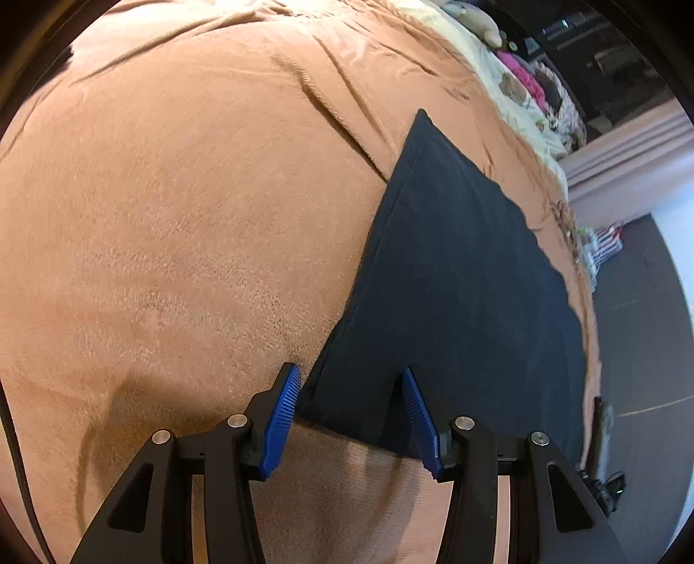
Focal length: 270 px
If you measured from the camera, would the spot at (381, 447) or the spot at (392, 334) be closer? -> The spot at (381, 447).
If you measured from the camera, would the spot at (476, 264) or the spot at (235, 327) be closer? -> The spot at (235, 327).
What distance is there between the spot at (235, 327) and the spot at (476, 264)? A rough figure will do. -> 19 cm.
